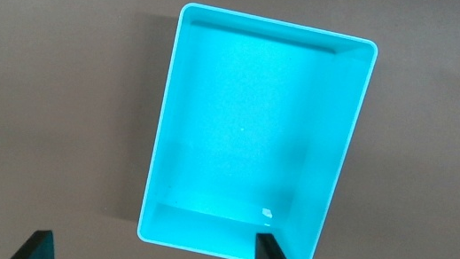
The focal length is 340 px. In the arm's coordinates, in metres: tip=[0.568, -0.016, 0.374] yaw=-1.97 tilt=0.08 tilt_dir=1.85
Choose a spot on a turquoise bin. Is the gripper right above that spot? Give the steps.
Turquoise bin: pixel (187, 124)
Spot straight below the gripper: (186, 113)
Offset right in the image: about 0.001 m
Offset up in the image: about -0.018 m
Image right, in the arm's axes = (cos(yaw), sin(yaw)) = (cos(-1.97), sin(-1.97)) = (-0.389, -0.921)
Image up, in the arm's axes = (-sin(yaw), cos(yaw)) = (0.921, -0.389)
Move = offset right * image right + offset up * image up = 0.001 * (-0.389, -0.921) + (-0.018) * (0.921, -0.389) = (-0.017, 0.006) m
New position = tip + move = (0.568, -0.016) + (-0.017, 0.006) = (0.551, -0.010) m
Distance to move = sqrt((-0.017)^2 + 0.006^2) = 0.018 m
Lined up (within 0.02 m)? 0.018 < 0.02, so yes
